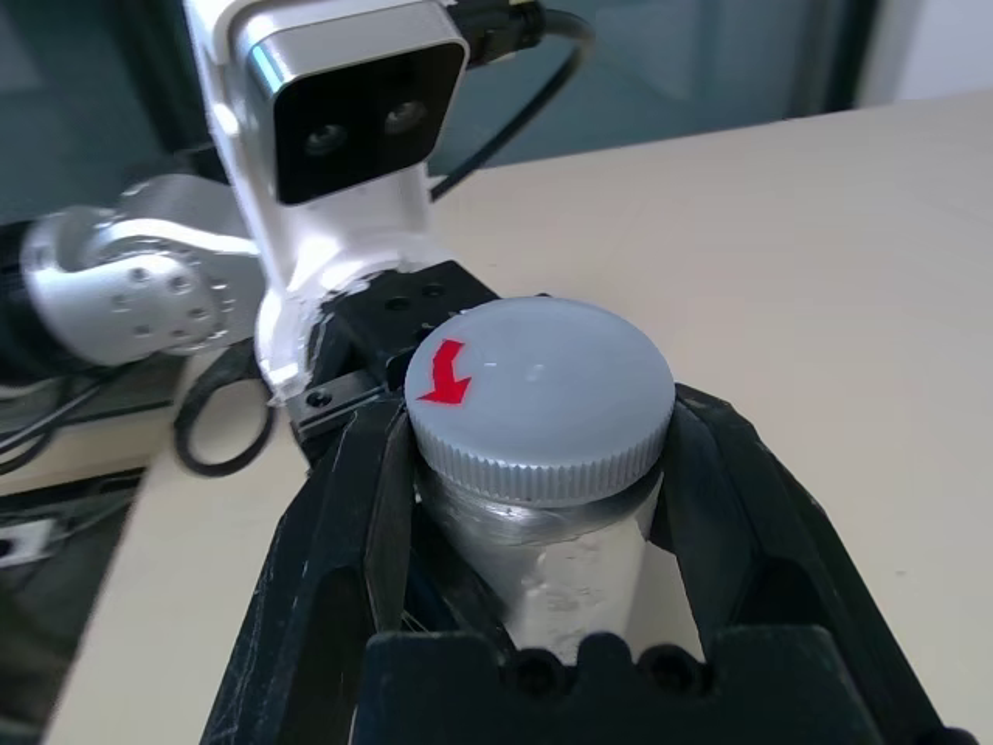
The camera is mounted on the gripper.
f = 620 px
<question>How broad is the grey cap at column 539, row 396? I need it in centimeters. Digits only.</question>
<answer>4.9</answer>
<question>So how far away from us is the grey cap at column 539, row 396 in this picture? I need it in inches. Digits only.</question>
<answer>4.5</answer>
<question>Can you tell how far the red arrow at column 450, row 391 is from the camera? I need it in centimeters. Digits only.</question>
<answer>11.9</answer>
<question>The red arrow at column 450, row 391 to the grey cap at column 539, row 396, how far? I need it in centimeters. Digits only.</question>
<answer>1.7</answer>
